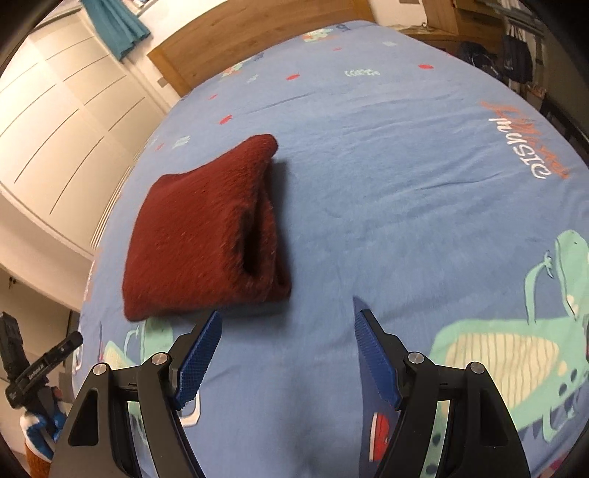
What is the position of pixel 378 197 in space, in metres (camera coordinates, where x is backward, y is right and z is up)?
(-0.221, 0.092, 0.056)

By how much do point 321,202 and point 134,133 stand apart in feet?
5.543

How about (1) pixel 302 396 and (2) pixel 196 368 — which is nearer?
(2) pixel 196 368

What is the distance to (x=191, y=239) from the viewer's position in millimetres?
193

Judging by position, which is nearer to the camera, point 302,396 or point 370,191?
point 302,396

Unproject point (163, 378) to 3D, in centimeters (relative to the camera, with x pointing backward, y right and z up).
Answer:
(-6.4, -4.6, -4.6)

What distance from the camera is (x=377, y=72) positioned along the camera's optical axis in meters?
0.380

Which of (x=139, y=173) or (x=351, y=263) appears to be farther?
(x=139, y=173)

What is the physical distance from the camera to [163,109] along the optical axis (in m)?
1.449

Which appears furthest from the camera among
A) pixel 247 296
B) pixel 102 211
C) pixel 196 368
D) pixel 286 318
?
pixel 102 211

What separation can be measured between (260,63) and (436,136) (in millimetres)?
1019

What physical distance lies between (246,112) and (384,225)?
470mm

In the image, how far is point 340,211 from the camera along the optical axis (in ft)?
0.760

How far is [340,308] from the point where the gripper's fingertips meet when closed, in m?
0.070

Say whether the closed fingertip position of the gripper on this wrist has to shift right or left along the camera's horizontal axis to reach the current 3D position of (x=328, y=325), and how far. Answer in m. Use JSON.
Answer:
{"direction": "right", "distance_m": 0.031}

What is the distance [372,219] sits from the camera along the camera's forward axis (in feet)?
0.696

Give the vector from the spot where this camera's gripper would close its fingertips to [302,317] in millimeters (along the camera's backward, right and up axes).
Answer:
(-65, 9, -22)

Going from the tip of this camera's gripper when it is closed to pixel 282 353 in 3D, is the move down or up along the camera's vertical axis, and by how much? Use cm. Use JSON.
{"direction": "down", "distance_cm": 5.4}

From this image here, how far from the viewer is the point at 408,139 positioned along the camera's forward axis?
0.802 feet

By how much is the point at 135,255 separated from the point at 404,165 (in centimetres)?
33.8

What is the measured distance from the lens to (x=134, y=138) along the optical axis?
118.6 centimetres

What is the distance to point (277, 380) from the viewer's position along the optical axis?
0.178 metres

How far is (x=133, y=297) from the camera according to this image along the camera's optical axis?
0.705ft

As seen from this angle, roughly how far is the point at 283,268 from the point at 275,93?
502 mm

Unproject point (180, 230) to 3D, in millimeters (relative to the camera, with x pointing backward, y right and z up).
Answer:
(-210, -111, 20)

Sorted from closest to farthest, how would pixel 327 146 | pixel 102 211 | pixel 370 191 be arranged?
pixel 370 191, pixel 327 146, pixel 102 211

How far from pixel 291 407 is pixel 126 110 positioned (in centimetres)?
190.3
